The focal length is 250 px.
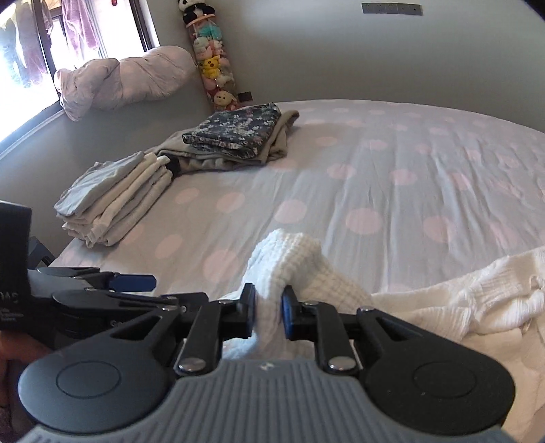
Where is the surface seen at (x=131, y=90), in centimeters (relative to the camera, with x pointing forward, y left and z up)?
(126.6, 86.7, 88.2)

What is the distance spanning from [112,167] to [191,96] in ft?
5.21

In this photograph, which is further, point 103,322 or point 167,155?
point 167,155

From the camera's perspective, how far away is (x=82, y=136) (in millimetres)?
1172

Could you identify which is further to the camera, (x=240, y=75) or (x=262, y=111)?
(x=240, y=75)

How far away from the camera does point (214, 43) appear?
1660 millimetres

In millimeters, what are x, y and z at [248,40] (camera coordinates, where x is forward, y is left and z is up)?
(1684, 168, 1565)

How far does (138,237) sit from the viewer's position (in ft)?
1.89

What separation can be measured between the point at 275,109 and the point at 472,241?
680mm

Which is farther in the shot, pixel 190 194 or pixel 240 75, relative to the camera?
pixel 240 75

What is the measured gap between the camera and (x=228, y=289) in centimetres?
41.2

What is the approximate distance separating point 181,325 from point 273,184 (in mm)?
549

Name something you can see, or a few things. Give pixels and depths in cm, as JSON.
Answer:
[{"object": "white crinkled garment", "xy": [289, 259], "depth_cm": 13.8}, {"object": "bed", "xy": [420, 258], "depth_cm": 36.8}]

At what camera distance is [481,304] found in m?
0.24

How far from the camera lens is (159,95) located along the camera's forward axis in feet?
4.91

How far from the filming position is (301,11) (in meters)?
1.37

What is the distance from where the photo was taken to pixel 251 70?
188.1 centimetres

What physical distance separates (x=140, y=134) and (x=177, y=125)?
0.38m
